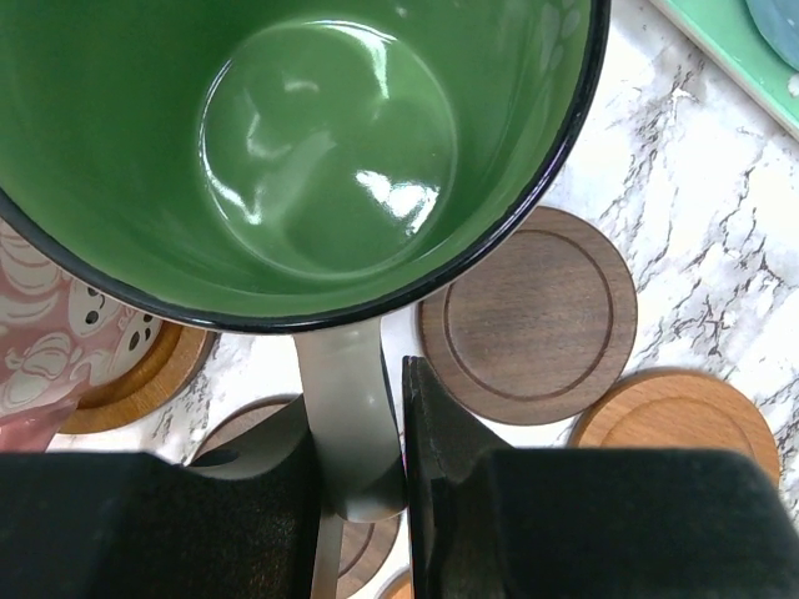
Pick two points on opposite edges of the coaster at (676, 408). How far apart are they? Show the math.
Actual size ~ 7.5 cm
Opposite edges: (602, 403), (772, 434)
Size in pixels = sqrt((772 - 602)**2 + (434 - 403)**2) = 173 px
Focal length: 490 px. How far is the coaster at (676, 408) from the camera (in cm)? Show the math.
Depth = focal length * actual size / size in pixels = 490 * 7.5 / 173 = 21.2 cm
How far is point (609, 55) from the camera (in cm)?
20.0
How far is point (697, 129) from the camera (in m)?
0.202
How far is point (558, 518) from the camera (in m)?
0.031
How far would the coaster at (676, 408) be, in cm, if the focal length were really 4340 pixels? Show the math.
Depth = focal length * actual size / size in pixels = 4340 * 7.5 / 173 = 188.2 cm
